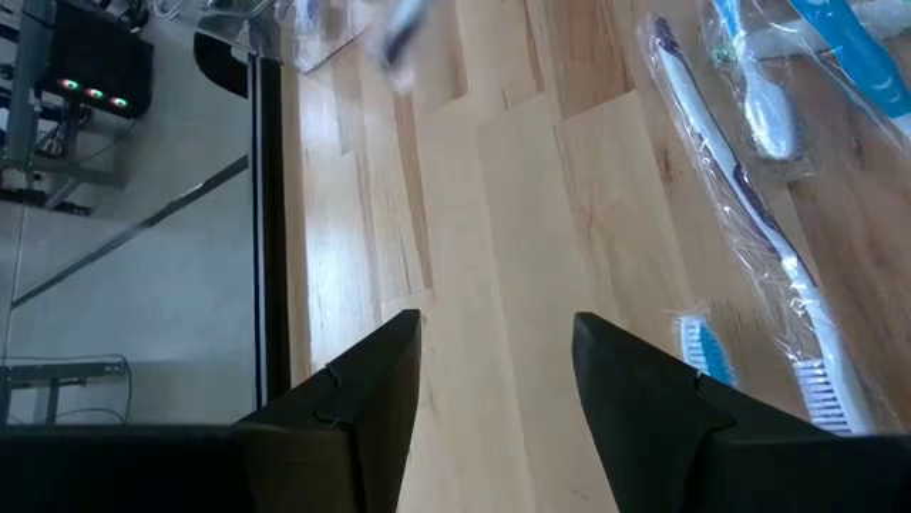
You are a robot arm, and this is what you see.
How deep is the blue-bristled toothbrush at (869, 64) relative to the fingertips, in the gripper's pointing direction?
In the gripper's forward direction, the gap from the tips to the blue-bristled toothbrush at (869, 64) measures 7.9 centimeters.
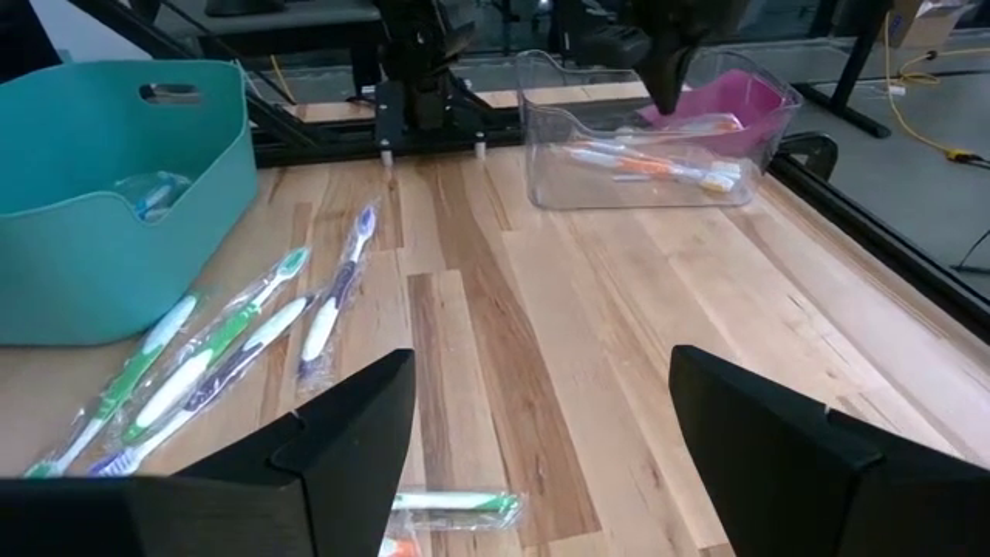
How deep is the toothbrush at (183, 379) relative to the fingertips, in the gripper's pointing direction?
In the gripper's forward direction, the gap from the tips to the toothbrush at (183, 379) measures 18.1 centimeters.
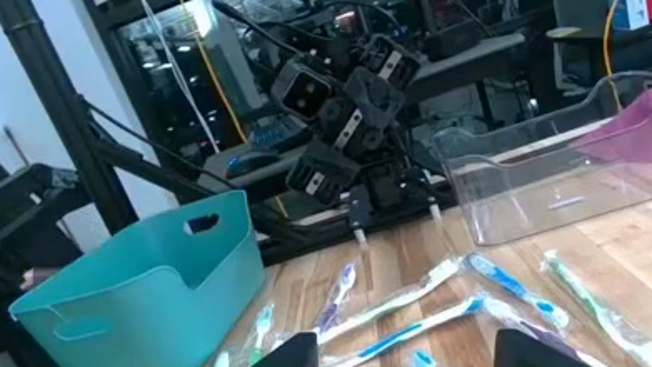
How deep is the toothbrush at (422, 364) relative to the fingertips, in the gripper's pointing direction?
In the gripper's forward direction, the gap from the tips to the toothbrush at (422, 364) measures 27.7 centimeters.
